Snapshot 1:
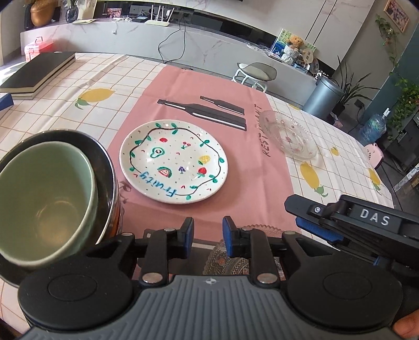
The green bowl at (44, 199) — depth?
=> 12.1 cm
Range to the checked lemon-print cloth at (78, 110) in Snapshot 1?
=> 26.5 cm
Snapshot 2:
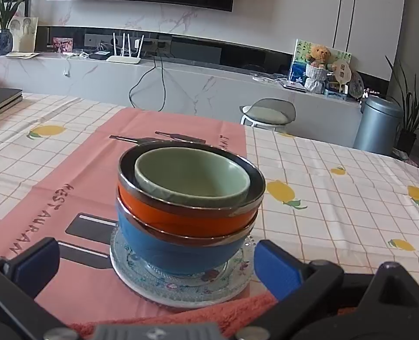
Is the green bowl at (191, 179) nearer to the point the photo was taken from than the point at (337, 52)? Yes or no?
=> yes
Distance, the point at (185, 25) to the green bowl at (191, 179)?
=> 181.2 cm
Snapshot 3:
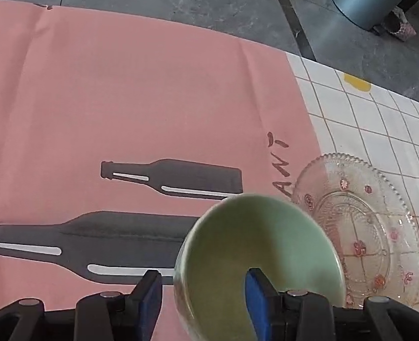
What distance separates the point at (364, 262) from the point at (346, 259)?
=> 2.2 cm
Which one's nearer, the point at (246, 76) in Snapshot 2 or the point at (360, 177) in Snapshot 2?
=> the point at (360, 177) in Snapshot 2
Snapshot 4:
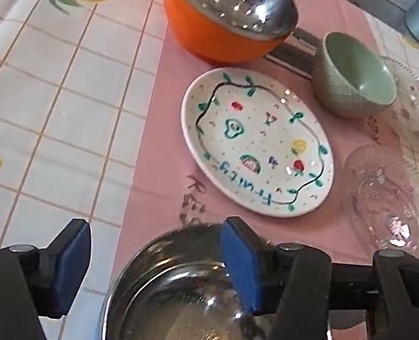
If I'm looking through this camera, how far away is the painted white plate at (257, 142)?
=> 37.6 cm
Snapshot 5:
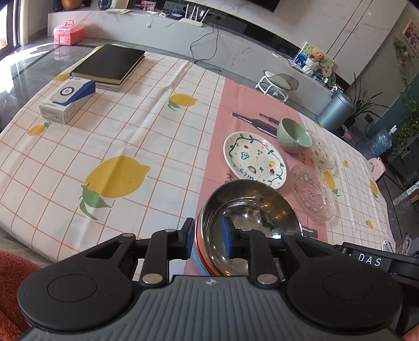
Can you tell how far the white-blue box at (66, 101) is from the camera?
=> 27.2 cm
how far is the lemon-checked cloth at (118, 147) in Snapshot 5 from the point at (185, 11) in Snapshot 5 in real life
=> 170.4 cm
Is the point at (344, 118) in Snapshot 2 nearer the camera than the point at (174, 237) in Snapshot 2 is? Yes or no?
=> no
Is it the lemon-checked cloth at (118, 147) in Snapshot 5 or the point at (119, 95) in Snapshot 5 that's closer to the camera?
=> the lemon-checked cloth at (118, 147) in Snapshot 5
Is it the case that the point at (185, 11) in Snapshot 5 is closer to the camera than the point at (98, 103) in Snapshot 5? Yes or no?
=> no
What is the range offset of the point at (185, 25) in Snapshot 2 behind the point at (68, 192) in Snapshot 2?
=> 147.4 cm
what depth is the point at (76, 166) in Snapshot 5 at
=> 25.2 cm
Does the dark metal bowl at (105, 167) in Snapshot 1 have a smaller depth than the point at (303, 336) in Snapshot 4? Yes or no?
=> no
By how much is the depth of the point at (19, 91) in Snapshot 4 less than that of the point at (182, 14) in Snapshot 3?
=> 67.5 cm
